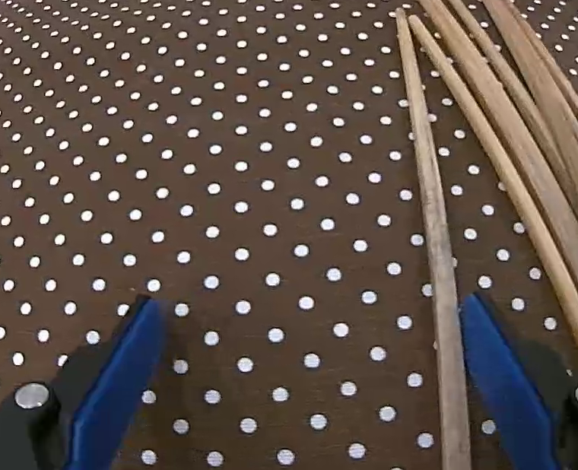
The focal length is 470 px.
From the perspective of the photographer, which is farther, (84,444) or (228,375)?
(228,375)

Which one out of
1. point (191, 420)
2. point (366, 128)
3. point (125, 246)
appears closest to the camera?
point (191, 420)

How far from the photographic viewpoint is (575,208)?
0.13 meters

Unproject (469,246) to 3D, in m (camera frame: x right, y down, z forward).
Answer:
(0.054, 0.004, 0.134)

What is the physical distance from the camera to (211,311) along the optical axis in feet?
0.42

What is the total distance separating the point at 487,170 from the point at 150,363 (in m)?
0.12

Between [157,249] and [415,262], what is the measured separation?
76mm

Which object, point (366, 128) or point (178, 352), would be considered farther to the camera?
point (366, 128)

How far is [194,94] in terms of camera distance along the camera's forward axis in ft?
0.56

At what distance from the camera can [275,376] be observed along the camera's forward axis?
11.7cm

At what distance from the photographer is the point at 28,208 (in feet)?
0.48

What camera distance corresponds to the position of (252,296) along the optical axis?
12.9cm

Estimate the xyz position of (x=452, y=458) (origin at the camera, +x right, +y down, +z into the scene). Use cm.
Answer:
(3.9, 5.6, 10.1)

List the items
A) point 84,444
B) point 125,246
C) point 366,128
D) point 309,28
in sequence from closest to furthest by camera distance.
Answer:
point 84,444, point 125,246, point 366,128, point 309,28

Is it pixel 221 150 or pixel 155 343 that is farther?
pixel 221 150

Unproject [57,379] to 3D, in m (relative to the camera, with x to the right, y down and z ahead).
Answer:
(-0.045, 0.030, 0.081)

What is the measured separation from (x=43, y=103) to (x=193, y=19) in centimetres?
7.8

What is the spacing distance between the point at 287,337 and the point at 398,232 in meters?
0.05

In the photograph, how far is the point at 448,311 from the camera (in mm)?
120

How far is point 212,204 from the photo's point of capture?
0.476ft

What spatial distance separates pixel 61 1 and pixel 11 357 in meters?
0.20

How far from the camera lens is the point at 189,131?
16.2 centimetres

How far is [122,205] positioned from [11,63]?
0.12 meters
